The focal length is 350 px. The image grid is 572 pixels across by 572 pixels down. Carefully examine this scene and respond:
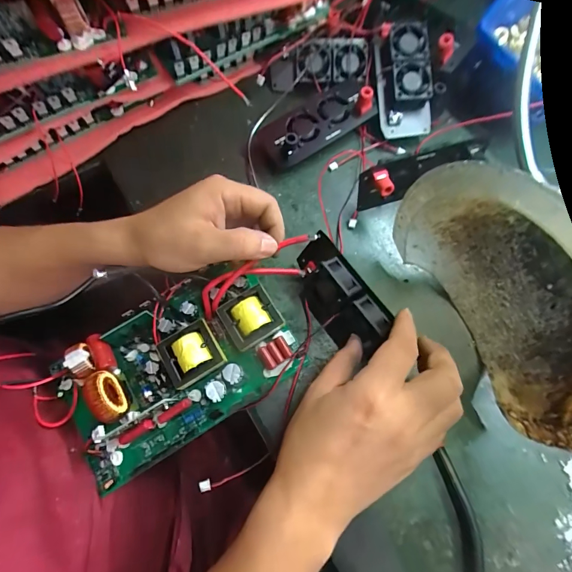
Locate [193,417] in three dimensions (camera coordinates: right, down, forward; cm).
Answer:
(-8.2, 11.5, 30.7)

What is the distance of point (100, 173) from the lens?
0.40 m

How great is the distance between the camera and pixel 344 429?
22.2 centimetres

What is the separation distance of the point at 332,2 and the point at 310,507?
23.10 inches

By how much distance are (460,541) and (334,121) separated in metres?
0.44

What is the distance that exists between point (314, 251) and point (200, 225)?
119mm

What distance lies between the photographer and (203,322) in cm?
30.8

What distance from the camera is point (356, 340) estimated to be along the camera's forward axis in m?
0.29

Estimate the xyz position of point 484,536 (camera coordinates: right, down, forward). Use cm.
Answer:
(16.3, 20.6, 28.6)

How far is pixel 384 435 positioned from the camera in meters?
0.22

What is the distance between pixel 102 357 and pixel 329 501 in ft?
0.76

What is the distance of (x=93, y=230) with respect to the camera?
0.28 meters

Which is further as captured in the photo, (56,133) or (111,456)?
(56,133)

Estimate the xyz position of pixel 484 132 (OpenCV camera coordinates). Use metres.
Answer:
(0.206, -0.159, 0.362)

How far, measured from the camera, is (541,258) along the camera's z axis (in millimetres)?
338

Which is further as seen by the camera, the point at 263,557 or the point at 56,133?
the point at 56,133

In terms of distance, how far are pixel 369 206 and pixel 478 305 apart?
0.501 feet

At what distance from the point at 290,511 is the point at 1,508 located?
0.17 meters

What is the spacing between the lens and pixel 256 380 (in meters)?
0.32

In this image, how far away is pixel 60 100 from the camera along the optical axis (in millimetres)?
363

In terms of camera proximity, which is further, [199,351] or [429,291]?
[429,291]

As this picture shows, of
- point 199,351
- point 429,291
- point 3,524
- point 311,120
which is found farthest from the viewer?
point 311,120

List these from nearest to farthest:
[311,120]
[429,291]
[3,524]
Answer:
[3,524], [429,291], [311,120]
